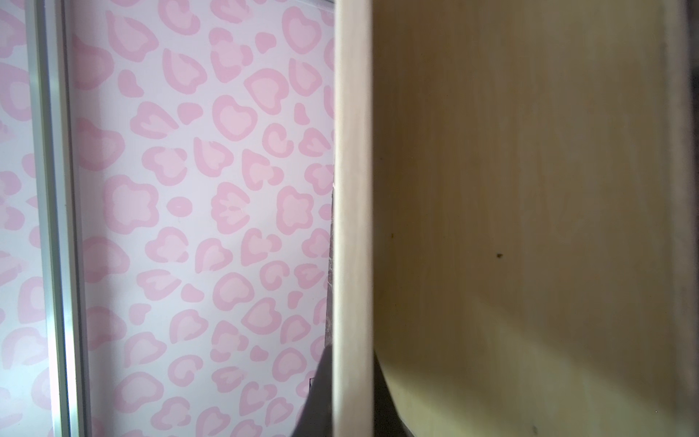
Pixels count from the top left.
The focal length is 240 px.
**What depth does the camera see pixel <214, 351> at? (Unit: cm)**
It's 47.3 cm away.

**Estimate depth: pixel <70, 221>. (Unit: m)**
Looks like 0.345 m.

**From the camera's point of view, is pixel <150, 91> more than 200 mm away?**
yep

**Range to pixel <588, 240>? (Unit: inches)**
Close to 3.8 in.

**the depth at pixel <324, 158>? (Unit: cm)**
The camera is 49.7 cm from pixel <324, 158>.

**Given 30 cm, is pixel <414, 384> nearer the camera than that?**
yep

